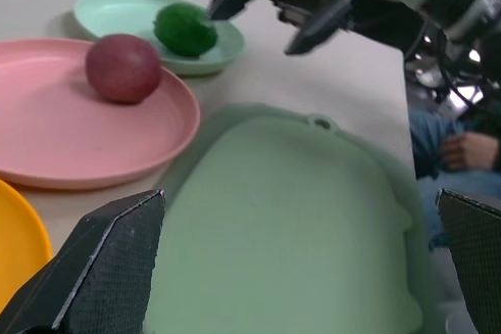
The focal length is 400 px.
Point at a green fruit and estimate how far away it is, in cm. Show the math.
Position in the image: (185, 29)
Edge pixels: (167, 6), (202, 52)
Size in pixels = sqrt((202 - 167)^2 + (52 - 6)^2) = 58 px
True size: about 6.0 cm
Depth = focal length * true size / size in pixels = 400 * 6.0 / 58 = 41.4 cm
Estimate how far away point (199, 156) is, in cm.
32.3
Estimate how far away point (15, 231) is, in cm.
21.4
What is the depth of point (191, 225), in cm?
26.5
